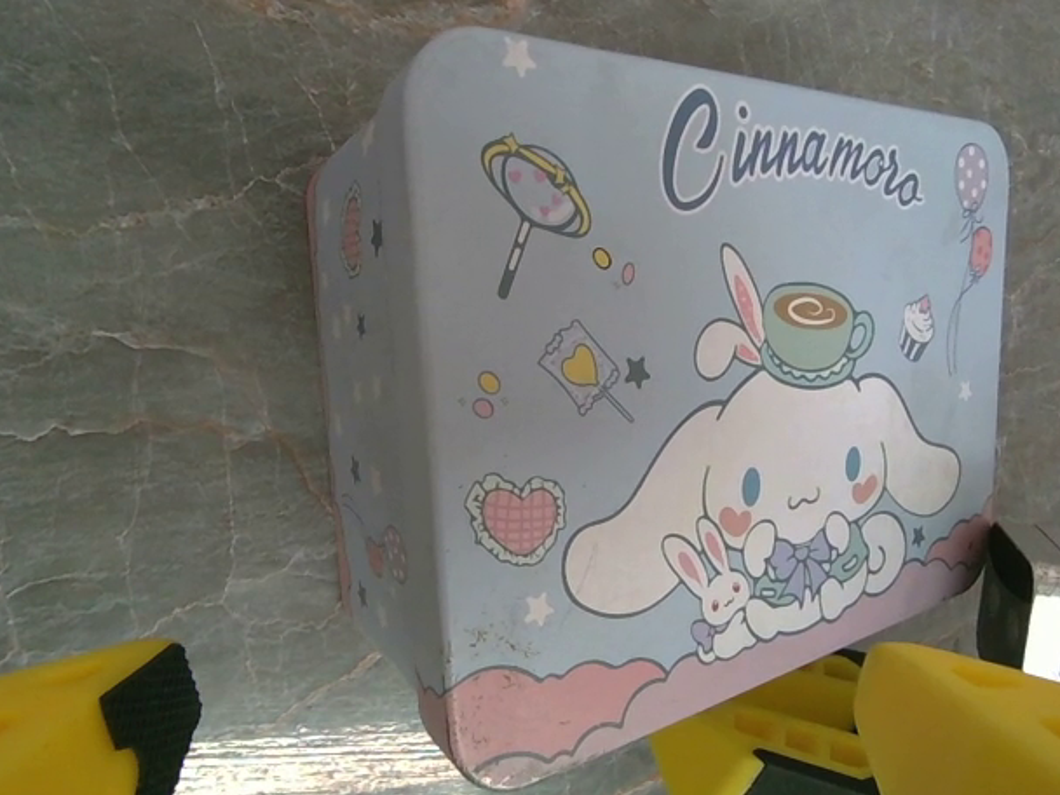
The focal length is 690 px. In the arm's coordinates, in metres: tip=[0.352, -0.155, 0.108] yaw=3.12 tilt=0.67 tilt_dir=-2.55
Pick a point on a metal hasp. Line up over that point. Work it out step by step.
Metal hasp: at (1029, 626)
Going straight down, the gripper lands at: (448, 621)
Gap right in the image ≈ 0.142 m
Gap up in the image ≈ -0.025 m
Image right, in the arm's axes = (cos(yaw), sin(yaw)) = (cos(3.12), sin(3.12)) = (-1.000, 0.022)
Image up, in the arm's axes = (-sin(yaw), cos(yaw)) = (-0.022, -1.000)
Move = gap right × image right + gap up × image up = 0.142 × (-1.000, 0.022) + (-0.025) × (-0.022, -1.000) = (-0.141, 0.028) m
Goal = tip + move = (0.352, -0.155) + (-0.141, 0.028) = (0.211, -0.127) m
Distance to move = √((-0.141)² + 0.028²) = 0.144 m
Lined up to begin with (within 0.02 m)? 0.144 ≥ 0.02, so no
